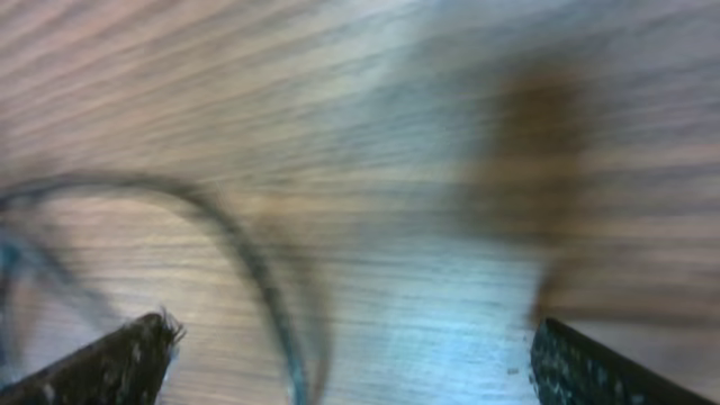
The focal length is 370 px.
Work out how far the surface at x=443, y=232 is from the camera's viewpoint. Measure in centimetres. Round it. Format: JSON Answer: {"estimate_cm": 10}
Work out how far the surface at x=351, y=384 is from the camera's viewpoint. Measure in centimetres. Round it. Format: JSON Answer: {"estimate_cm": 13}
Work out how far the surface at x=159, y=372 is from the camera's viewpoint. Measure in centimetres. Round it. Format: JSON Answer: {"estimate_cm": 9}
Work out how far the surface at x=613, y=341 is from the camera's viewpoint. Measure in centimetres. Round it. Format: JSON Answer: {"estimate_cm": 10}
